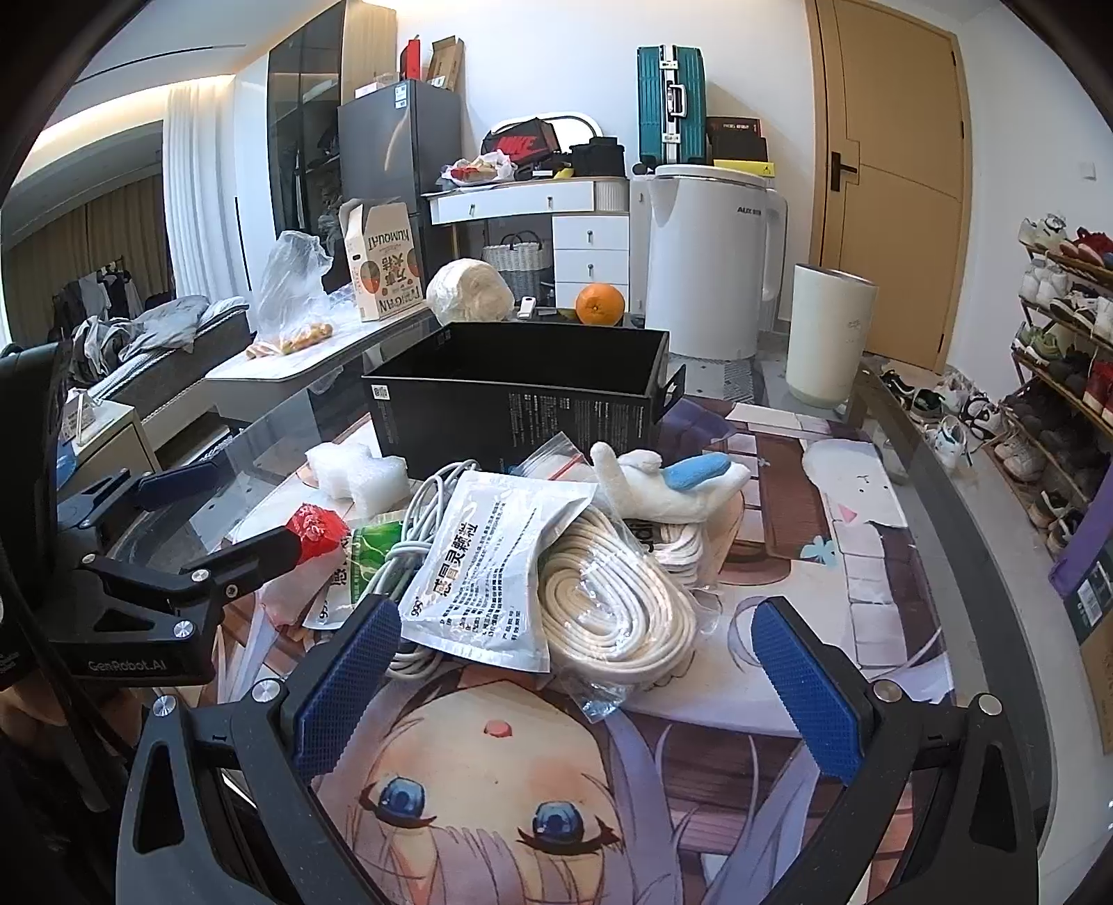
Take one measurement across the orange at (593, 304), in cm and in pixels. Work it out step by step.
Physical size ≈ 6.4 cm
Edges: (574, 304), (624, 304)
Apparent size = 624 - 574 = 50 px
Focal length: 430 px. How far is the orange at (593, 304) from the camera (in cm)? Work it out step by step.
Depth = focal length · physical size / apparent size = 430 · 6.4 / 50 = 55.0 cm
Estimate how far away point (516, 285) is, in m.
1.921
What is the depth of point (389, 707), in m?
0.145
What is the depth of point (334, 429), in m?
0.346
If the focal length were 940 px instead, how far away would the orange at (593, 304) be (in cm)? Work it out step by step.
Depth = focal length · physical size / apparent size = 940 · 6.4 / 50 = 120.3 cm
